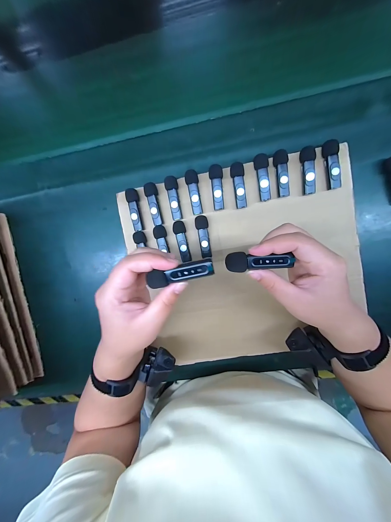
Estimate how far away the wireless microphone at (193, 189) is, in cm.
29.1
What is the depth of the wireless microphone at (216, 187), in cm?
28.7
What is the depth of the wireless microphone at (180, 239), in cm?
30.0
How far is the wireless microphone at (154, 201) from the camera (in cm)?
29.9
